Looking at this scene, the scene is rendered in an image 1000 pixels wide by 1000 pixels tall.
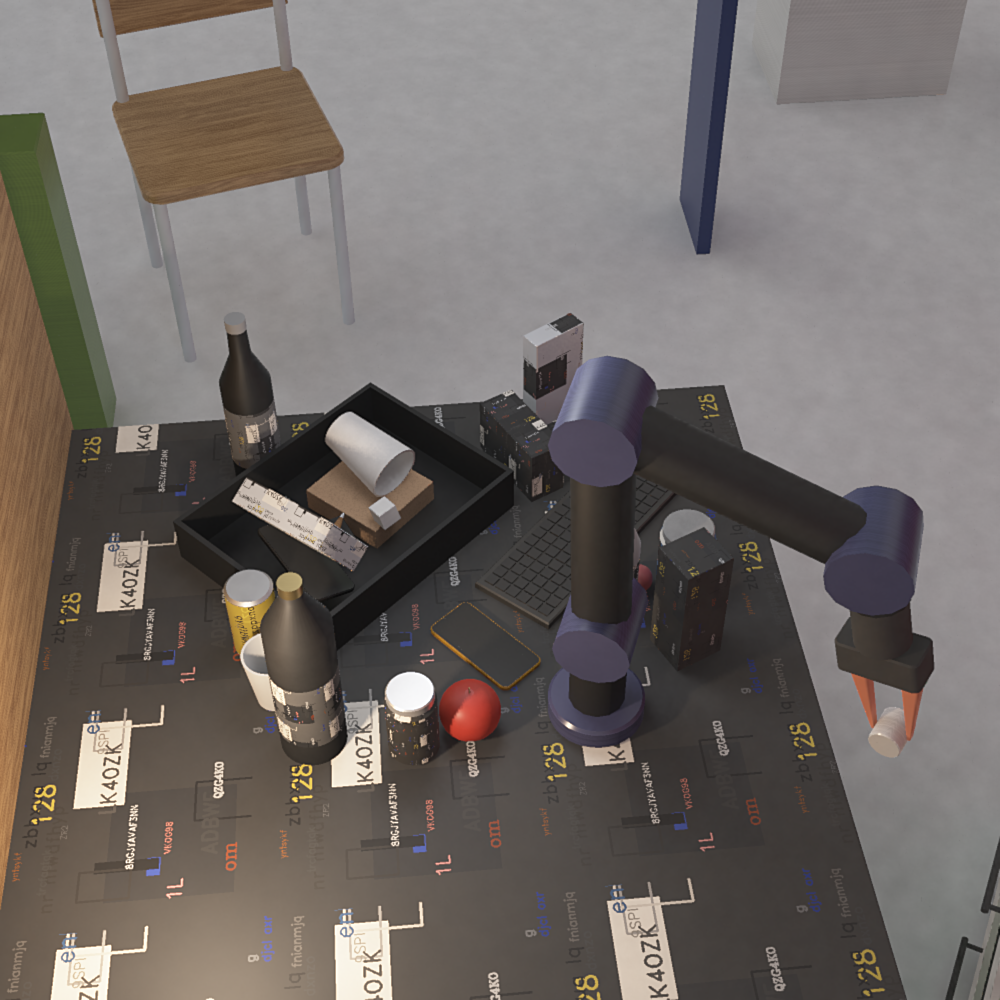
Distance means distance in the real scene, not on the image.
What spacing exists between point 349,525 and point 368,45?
8.658 feet

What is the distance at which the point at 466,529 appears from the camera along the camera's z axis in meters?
2.23

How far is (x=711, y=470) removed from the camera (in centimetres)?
163.9

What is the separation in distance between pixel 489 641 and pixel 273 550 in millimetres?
329

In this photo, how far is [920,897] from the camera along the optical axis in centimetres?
253.3

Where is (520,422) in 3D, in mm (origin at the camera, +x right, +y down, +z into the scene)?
(31, -117, 2296)

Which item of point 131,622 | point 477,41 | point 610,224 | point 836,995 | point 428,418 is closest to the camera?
point 836,995

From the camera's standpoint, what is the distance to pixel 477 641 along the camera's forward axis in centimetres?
211.2

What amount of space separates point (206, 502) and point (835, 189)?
7.634ft

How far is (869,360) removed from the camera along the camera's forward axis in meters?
3.49

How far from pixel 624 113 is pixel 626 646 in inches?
105.78

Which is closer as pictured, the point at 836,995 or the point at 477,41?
the point at 836,995

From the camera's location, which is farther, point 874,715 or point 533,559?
point 533,559

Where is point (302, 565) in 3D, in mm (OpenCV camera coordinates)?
(-276, 92, 2131)

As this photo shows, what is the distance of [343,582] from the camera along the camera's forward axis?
2.13m

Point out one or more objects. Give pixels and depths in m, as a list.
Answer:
- cylinder (889, 733): 1.870 m
- phone (485, 646): 2.105 m

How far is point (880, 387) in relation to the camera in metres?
3.42

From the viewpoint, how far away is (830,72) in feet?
13.75
